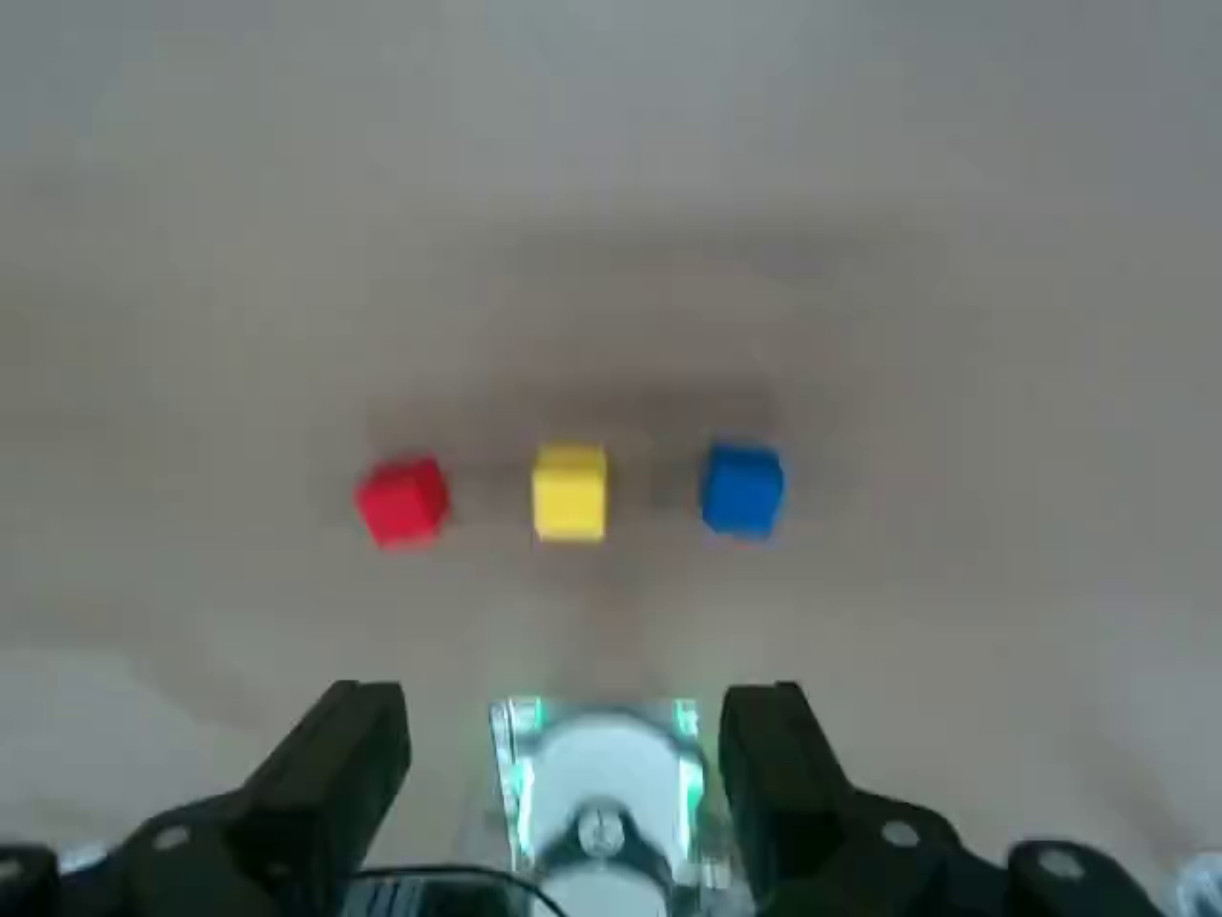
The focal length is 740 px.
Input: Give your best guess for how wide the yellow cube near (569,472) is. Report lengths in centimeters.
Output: 5.2 centimetres
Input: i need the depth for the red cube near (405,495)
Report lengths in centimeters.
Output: 53.3 centimetres
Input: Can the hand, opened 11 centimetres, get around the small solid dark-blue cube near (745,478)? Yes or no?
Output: yes
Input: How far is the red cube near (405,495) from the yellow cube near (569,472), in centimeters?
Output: 11.9 centimetres
